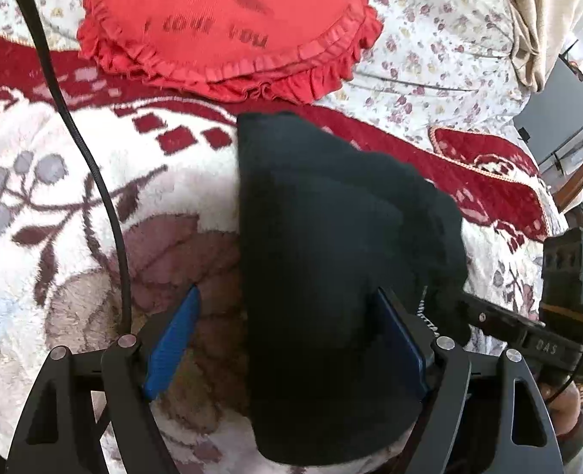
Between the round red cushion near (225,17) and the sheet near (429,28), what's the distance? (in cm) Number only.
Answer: 48.4
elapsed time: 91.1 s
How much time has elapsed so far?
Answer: 91.1 seconds
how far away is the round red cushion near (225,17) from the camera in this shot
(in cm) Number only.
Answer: 19.1
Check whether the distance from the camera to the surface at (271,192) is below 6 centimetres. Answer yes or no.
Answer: no
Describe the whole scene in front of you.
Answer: A dark, folded piece of clothing lies on a bed covered with a white and red patterned fabric. A red cushion with a ruffled edge sits behind it. Black gripper parts are visible along the bottom of the view, and another dark mechanical part reaches in from the right.
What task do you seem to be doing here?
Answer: I seem to be handling or folding a dark piece of clothing laid on a bed.
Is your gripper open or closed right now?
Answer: My gripper is open, with its two fingers spread apart.
